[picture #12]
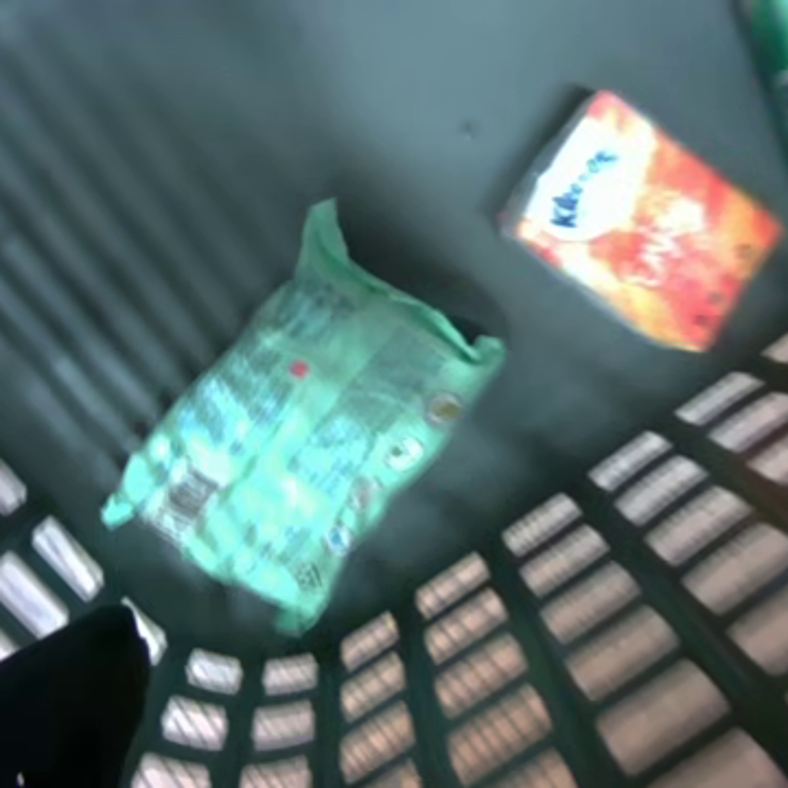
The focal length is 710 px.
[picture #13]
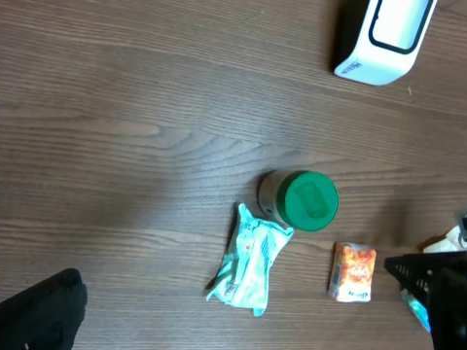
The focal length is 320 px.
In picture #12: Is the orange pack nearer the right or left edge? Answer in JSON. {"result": "right"}
